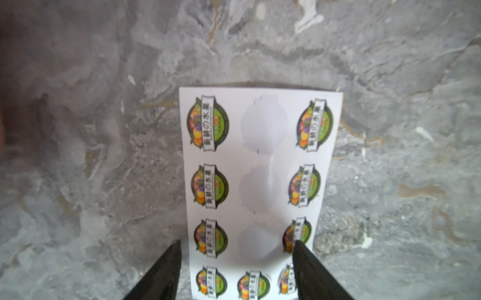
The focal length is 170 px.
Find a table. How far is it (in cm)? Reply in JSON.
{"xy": [78, 130], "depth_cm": 7.4}
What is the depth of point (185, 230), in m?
0.09
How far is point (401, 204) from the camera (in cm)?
9.7
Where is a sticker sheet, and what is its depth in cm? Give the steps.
Location: (259, 169)
Opposite edges: (185, 193), (323, 193)
Apparent span = 323 - 185 = 138 px
Real span ~ 7.3 cm
Depth = focal length * real span / apparent span = 170 * 7.3 / 138 = 9.0 cm
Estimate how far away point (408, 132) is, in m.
0.08
